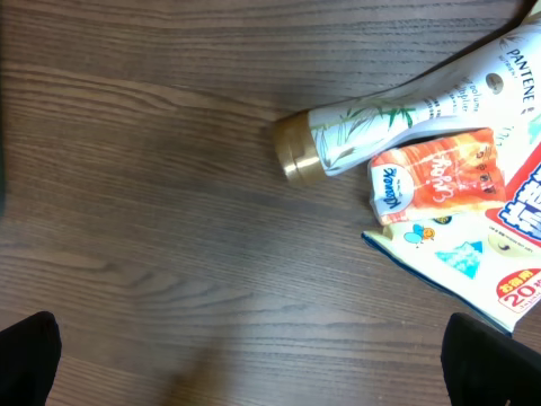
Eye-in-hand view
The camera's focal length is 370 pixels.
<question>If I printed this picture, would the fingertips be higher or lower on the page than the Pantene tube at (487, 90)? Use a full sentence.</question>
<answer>The fingertips are lower in the picture.</answer>
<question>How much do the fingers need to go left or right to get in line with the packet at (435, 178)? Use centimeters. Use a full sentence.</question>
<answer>The off-center distance of the packet at (435, 178) from the gripper centerline is 12.3 cm right.</answer>
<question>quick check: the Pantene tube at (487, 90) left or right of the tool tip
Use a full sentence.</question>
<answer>In the photo, the Pantene tube at (487, 90) is found to the right of the gripper.</answer>
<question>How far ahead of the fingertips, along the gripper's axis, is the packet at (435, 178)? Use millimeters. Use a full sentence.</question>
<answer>Only counting the approach direction, the packet at (435, 178) is forward of the fingertip plane by 147 mm.</answer>
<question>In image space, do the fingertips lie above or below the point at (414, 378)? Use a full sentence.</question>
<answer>In the image, the fingertips are above the point at (414, 378).</answer>
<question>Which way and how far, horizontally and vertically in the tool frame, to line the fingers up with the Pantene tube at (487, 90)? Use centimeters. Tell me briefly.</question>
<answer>The gripper should go 13.6 cm right and 4.0 cm up.</answer>
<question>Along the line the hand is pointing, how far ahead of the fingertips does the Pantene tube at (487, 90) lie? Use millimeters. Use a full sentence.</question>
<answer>Projected onto the approach axis, the distance from the fingertips to the Pantene tube at (487, 90) comes to 139 mm.</answer>
